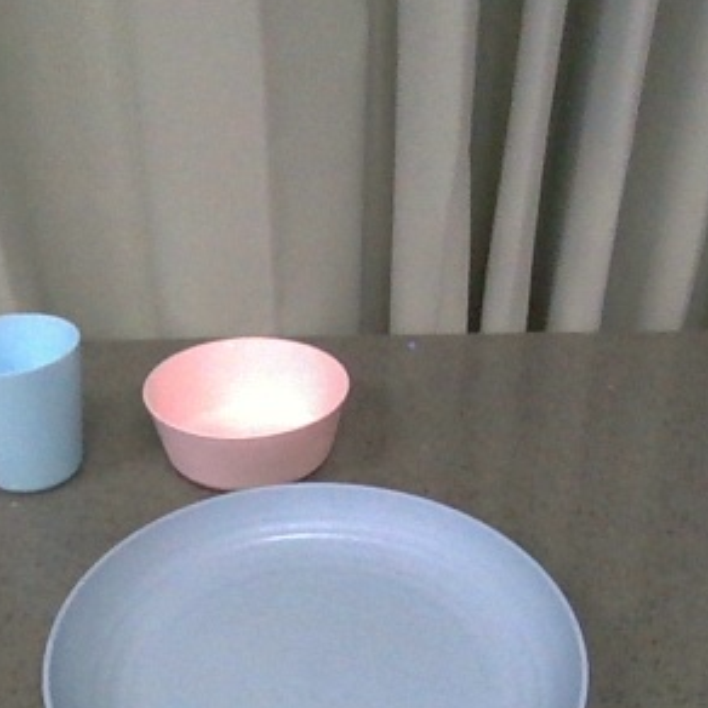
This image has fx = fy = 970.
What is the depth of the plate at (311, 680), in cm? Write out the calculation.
Physical size: about 21.5 cm
Edges: (44, 681), (585, 681)
Size in pixels = 585 - 44 = 541 px
Distance from the camera = focal length * physical size / size in pixels = 970 * 21.5 / 541 = 38.5 cm
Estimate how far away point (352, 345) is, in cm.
70.7
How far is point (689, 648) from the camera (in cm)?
43.8
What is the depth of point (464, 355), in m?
0.693
